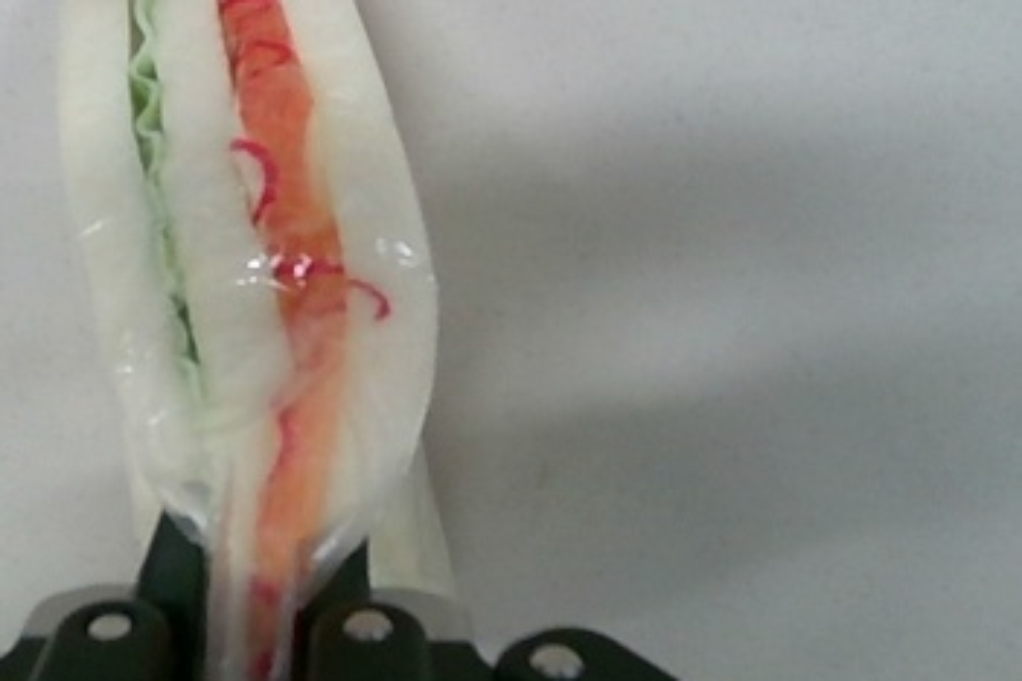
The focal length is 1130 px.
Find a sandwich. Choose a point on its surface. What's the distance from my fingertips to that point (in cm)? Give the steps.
Where the fingertips would meet: at (273, 539), depth ≈ 16.3 cm
Sandwich: at (240, 266), depth ≈ 14.5 cm
Ahead = object depth - fingertip depth = 14.5 - 16.3 = -1.8 cm
Right of the fingertips ≈ -0.3 cm
Down from the fingertips ≈ -4.1 cm
Total distance = √(ahead² + right² + down²) = √((-1.8)² + (-0.3)² + (-4.1)²) = 4.5 cm
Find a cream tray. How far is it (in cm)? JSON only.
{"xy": [813, 45], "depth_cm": 21.6}
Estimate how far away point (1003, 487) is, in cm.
22.9
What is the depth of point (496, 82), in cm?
21.7
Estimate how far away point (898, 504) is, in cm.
23.0
